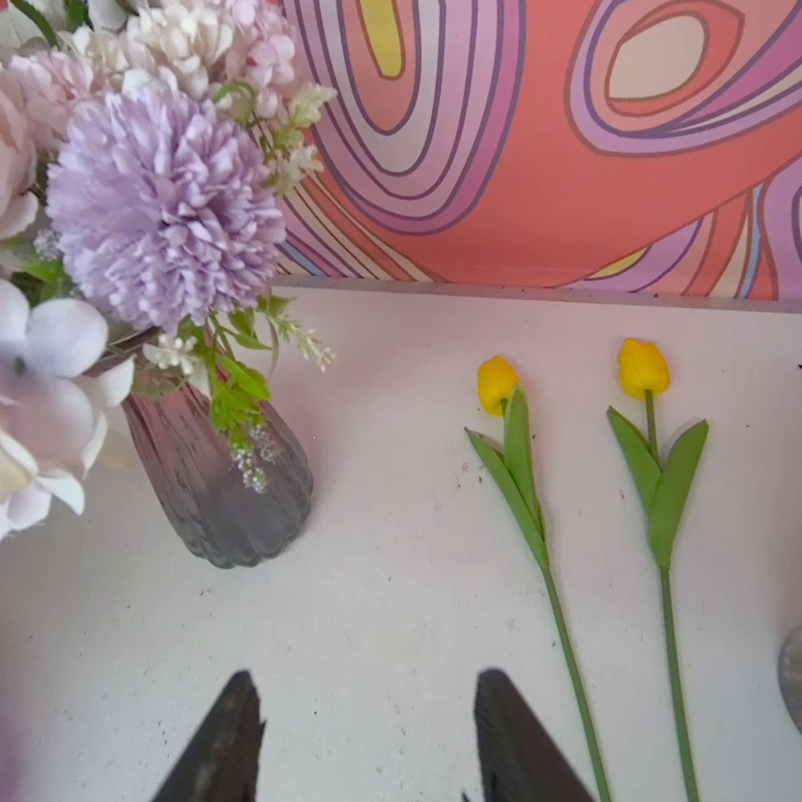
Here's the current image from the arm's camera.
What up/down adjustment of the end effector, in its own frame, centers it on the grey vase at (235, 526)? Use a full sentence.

The up/down move of the end effector in its own frame that lines it up with the grey vase at (235, 526) is 5.8 inches down.

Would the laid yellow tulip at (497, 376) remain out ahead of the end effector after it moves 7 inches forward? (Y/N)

Y

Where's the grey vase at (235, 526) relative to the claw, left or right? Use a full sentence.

The grey vase at (235, 526) lies to the gripper's left.

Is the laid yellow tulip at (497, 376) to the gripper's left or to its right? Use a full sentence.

The side of the gripper that the laid yellow tulip at (497, 376) is on is the right.

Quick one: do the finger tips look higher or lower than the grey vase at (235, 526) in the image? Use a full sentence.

The finger tips are lower in the image.

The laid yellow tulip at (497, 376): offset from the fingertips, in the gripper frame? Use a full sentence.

Using the gripper's own axes, the move from the fingertips to the laid yellow tulip at (497, 376) is 4.1 inches to the right, 4.0 inches down and 13.3 inches forward.

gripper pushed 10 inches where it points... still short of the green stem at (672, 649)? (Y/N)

N

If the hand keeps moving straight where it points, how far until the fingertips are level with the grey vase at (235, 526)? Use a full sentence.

Along where the gripper points, the separation between its tips and the grey vase at (235, 526) is 8.6 inches.

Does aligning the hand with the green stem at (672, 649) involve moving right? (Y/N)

Y

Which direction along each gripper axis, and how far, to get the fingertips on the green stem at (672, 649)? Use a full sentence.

Measured from the fingertips in gripper coordinates, the green stem at (672, 649) lies 7.1 inches to the right, 7.4 inches down and 6.5 inches forward.

